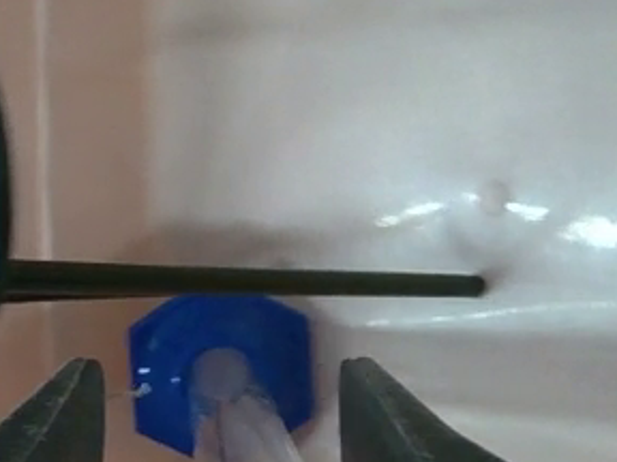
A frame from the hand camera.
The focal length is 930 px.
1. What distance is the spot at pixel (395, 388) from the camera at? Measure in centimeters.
Its depth is about 13 cm.
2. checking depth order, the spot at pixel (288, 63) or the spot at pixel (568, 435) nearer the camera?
The spot at pixel (568, 435) is closer to the camera.
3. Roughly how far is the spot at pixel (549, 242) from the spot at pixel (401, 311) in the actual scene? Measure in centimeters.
Looks like 5 cm.
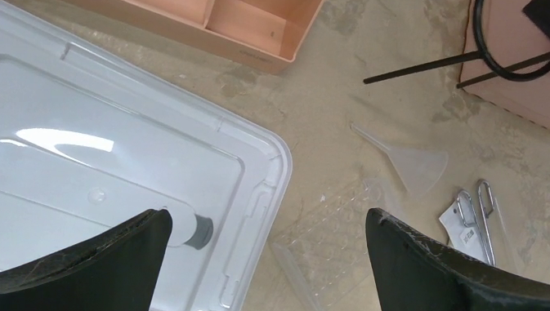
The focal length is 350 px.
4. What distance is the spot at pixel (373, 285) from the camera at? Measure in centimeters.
Its depth is about 38 cm.
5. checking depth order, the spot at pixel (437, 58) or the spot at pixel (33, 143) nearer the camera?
The spot at pixel (33, 143) is closer to the camera.
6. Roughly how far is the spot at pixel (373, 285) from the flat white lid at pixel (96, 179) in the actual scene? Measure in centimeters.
Looks like 30 cm.
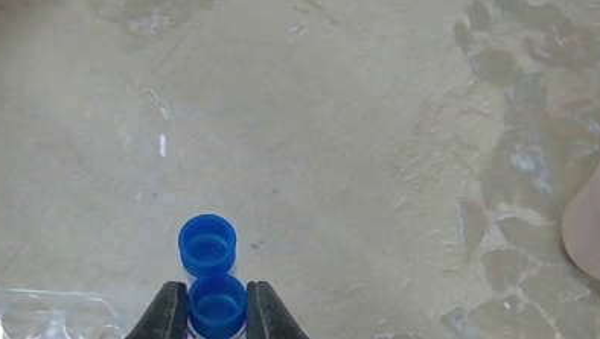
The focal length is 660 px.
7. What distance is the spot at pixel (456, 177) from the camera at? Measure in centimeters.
Its depth is about 25 cm.
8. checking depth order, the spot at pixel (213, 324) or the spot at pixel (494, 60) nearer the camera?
The spot at pixel (213, 324) is closer to the camera.
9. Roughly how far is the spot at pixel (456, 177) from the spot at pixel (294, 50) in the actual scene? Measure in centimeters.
Looks like 8 cm.
